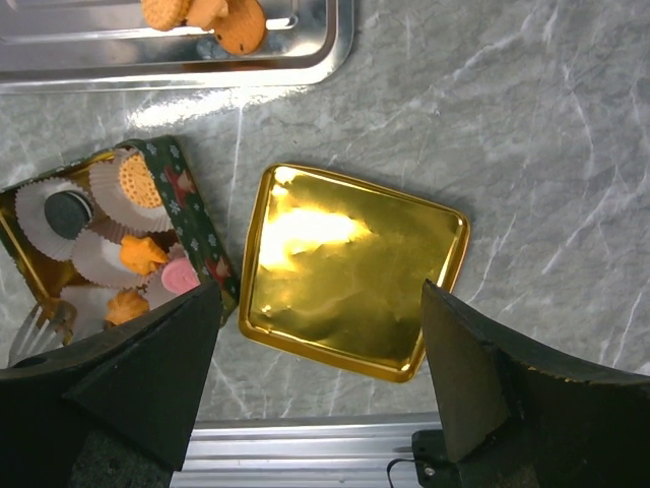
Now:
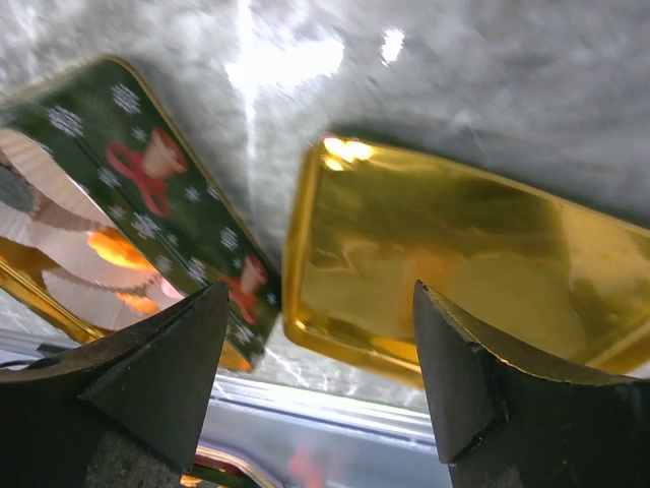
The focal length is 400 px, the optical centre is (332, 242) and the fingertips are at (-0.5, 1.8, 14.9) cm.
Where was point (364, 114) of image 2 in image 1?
[291, 158]
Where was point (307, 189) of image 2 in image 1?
[263, 197]
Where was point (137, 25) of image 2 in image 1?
[187, 120]
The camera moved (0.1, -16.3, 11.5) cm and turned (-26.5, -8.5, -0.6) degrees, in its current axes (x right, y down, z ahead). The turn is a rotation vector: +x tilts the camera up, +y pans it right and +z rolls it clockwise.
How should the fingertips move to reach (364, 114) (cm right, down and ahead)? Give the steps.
In image 1: (291, 158)
Lens distortion: small
Without the rotation = (291, 158) rotated by (26.5, 8.5, 0.6) degrees = (351, -74)
Disparity in y = -74 − 114 = -188 px
Pixels from centre = -74 − 242 = -316 px
Depth = (focal length × move down − pixels from centre × move ahead) / disparity = (400 × (-16.3) − (-316) × 11.5) / (-188) = (-6520 − (-3634)) / (-188) = -2886 / (-188) = 15.4 cm
Right of the camera = (x − centre x) × depth / focal length = (364 − 332) × 15.4 / 400 = 1.2 cm
Down from the camera = (y − centre y) × depth / focal length = (114 − 242) × 15.4 / 400 = -4.9 cm
From the fingertips = (right, down, depth) − fingertips = (1.2, -4.9, 15.4) − (-0.5, 1.8, 14.9) = (1.7, -6.7, 0.5) cm
Between the fingers? no
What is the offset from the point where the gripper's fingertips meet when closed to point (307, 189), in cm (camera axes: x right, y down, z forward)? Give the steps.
In image 1: (263, 197)
Lens distortion: small
Without the rotation = (263, 197) rotated by (26.5, 8.5, 0.6) degrees = (319, -15)
Disparity in y = -15 − 189 = -204 px
Pixels from centre = -15 − 242 = -257 px
Depth = (focal length × move down − pixels from centre × move ahead) / disparity = (400 × (-16.3) − (-257) × 11.5) / (-204) = (-6520 − (-2955.5)) / (-204) = -3564.5 / (-204) = 17.5 cm
Right of the camera = (x − centre x) × depth / focal length = (307 − 332) × 17.5 / 400 = -1.1 cm
Down from the camera = (y − centre y) × depth / focal length = (189 − 242) × 17.5 / 400 = -2.3 cm
From the fingertips = (right, down, depth) − fingertips = (-1.1, -2.3, 17.5) − (-0.5, 1.8, 14.9) = (-0.6, -4.1, 2.6) cm
Between the fingers? no
